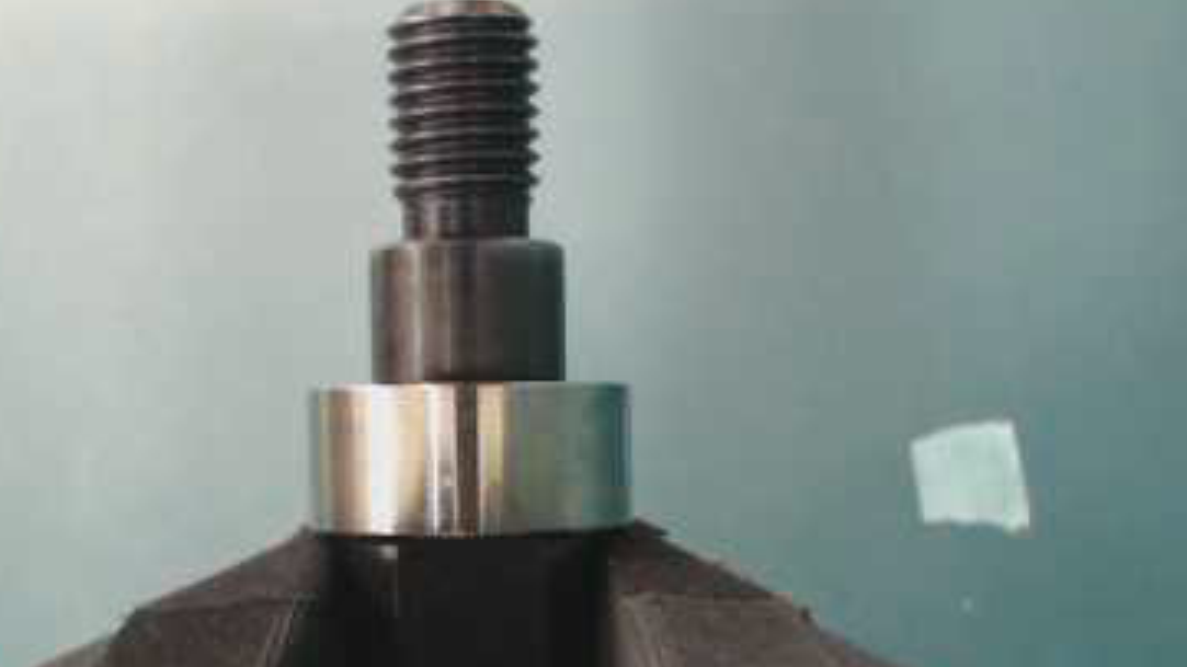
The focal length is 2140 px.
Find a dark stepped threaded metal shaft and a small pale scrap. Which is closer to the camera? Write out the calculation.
Dark stepped threaded metal shaft: pixel (458, 50), depth ≈ 15.4 cm
Small pale scrap: pixel (971, 478), depth ≈ 23.6 cm
Compare the depths: 15.4 < 23.6
Answer: dark stepped threaded metal shaft
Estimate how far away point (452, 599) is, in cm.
14.9
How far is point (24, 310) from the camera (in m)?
0.26
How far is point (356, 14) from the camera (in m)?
0.28
